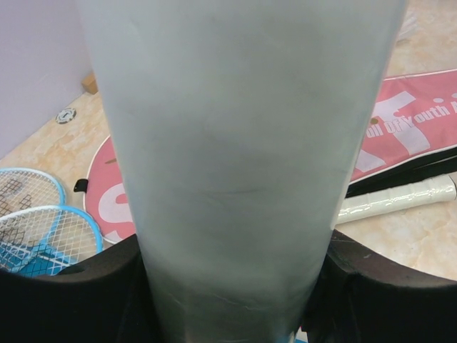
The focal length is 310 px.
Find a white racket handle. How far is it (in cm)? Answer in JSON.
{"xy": [432, 191], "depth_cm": 34.2}
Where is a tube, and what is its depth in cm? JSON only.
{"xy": [238, 81], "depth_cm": 5.0}
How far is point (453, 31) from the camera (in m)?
0.52
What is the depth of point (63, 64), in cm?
57.6
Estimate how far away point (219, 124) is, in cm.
5.4
